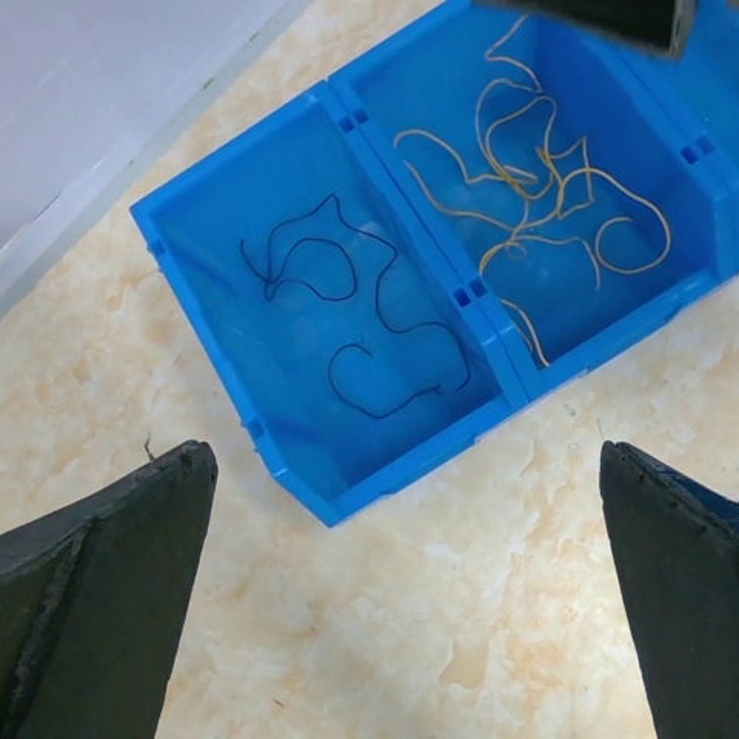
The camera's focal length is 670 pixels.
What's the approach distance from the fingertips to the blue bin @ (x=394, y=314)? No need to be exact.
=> 11 inches
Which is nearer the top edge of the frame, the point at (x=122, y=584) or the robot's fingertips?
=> the robot's fingertips
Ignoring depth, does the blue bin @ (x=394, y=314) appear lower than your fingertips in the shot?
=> no
